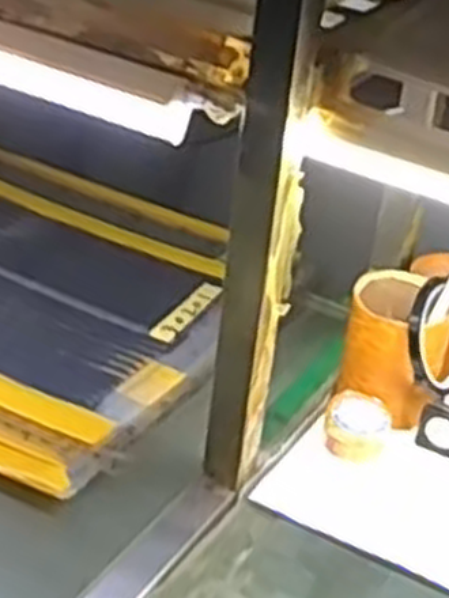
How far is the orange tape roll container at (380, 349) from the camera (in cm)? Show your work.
Edges: (422, 275), (394, 427)
True size: about 12.4 cm
Size in the image = sqrt((422 - 394)^2 + (427 - 275)^2) = 155 px
Focal length: about 1040 px
Depth = focal length * true size / size in the image = 1040 * 12.4 / 155 = 83.2 cm
